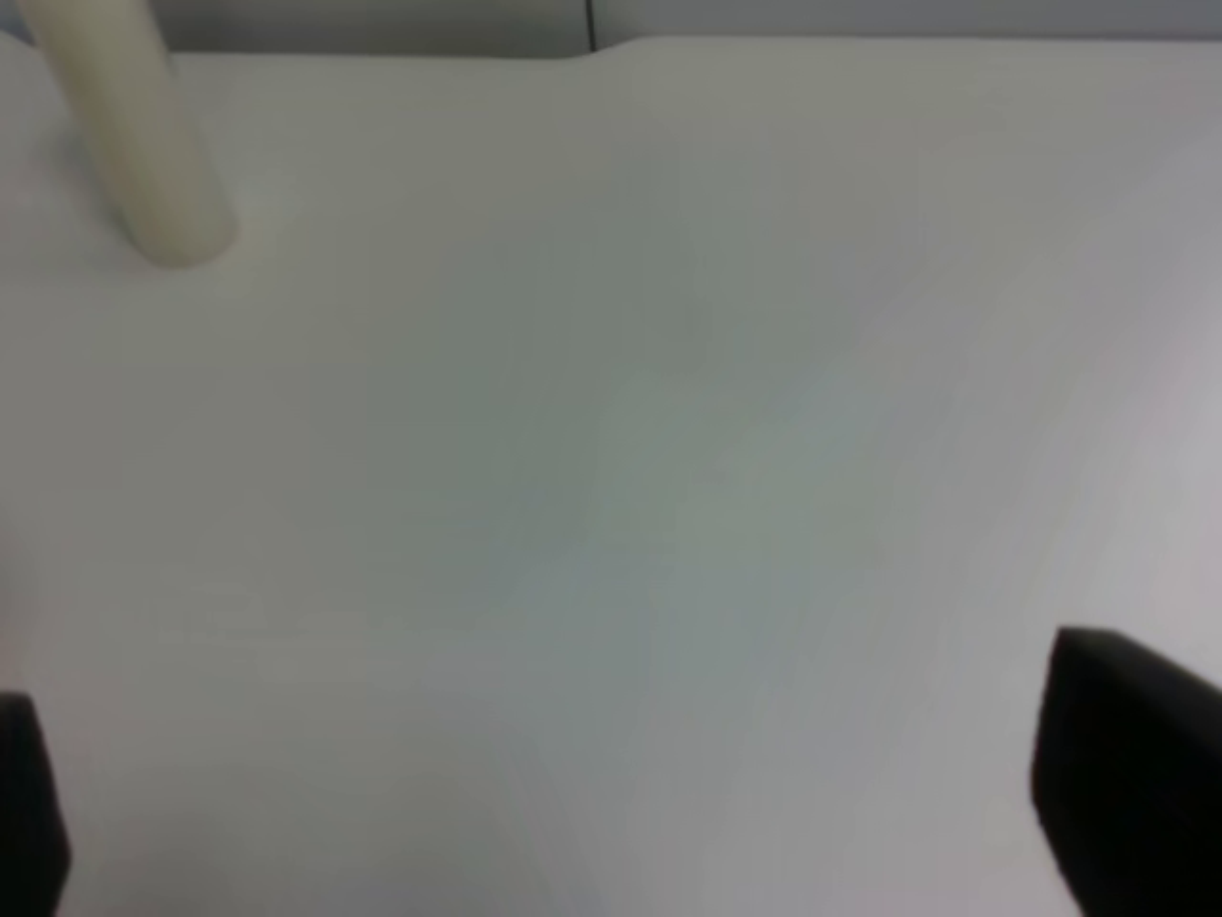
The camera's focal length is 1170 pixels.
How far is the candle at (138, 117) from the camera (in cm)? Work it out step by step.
Physical size: about 4.0 cm
Edges: (83, 143), (185, 95)
Size in the image = sqrt((185 - 83)^2 + (143 - 95)^2) = 113 px
Distance = focal length * physical size / size in the image = 1170 * 4.0 / 113 = 41.4 cm
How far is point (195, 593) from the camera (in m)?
0.372
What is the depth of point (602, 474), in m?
0.397
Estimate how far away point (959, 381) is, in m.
0.417
